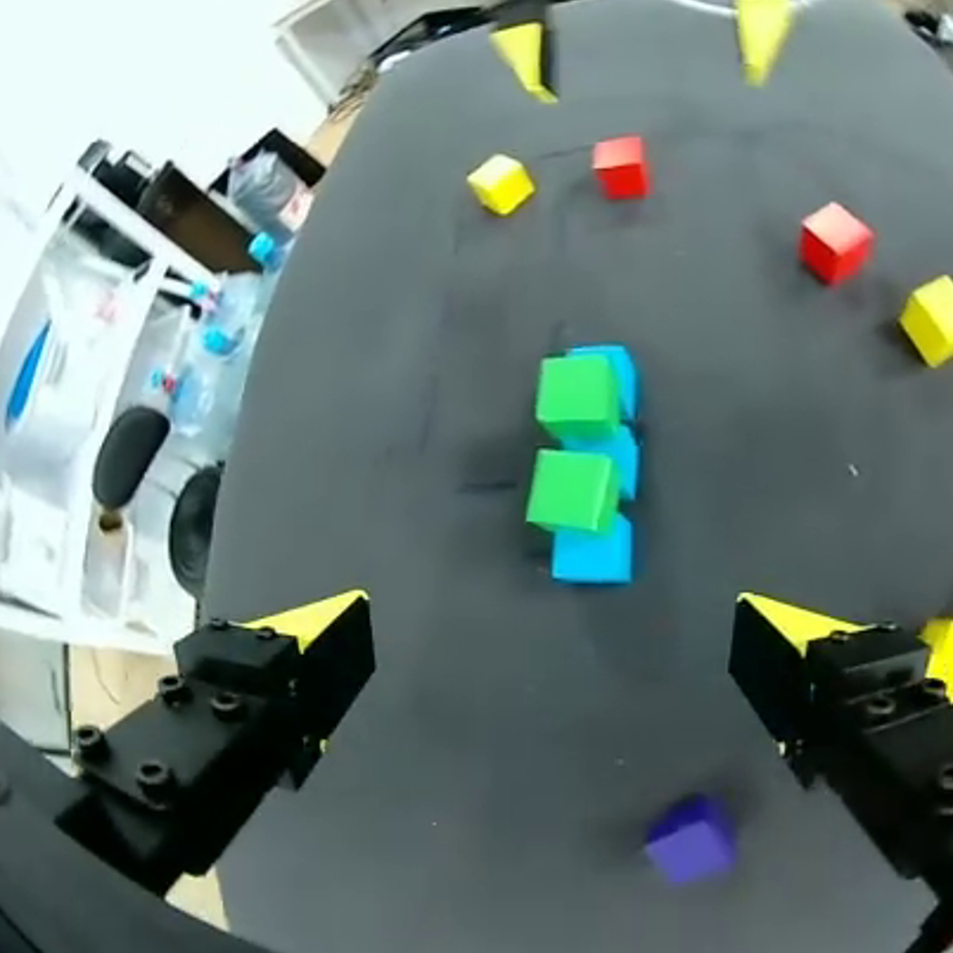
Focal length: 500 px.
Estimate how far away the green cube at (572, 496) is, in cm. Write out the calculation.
True span ≈ 3.1 cm
Edge pixels: (570, 529), (576, 453)
Span in pixels = √((576 − 570)² + (529 − 453)²) = 76 px
Depth = focal length × true span ÷ span in pixels = 500 × 3.1 ÷ 76 = 20.4 cm
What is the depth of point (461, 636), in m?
0.25
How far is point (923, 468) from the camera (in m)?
0.20
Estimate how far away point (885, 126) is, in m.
0.27
